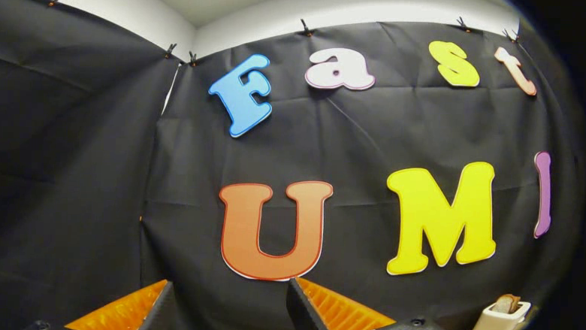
Prompt: Could you estimate how far point (152, 83) is from the camera? Reply in plain English.
Response: Maybe 826 mm.

Prompt: Which one is more distant from the lens: point (313, 92) or point (217, 11)? Reply in plain English.
Response: Point (217, 11) lies farther out.

Prompt: how far between point (65, 250) and point (368, 54)
Reply in plain English.
Response: Somewhere around 1204 mm.

Prompt: i need the depth for point (65, 250)
Reply in plain English.
Response: 401 mm, roughly.

Prompt: I'm trying to tell which is farther from the camera, point (173, 190) or point (306, 304). Reply in plain English.
Response: Point (173, 190) lies farther out.

Prompt: What's the spatial distance between point (217, 11) and point (306, 304)? Reply in plain English.
Response: I'd say 1999 mm.

Prompt: I'd like the distance from the camera to point (368, 54). Reply in plain English.
Response: That's 743 mm.

Prompt: Measure point (173, 190) to point (313, 92), straight line. Reply in plain English.
Response: Straight line: 575 mm.

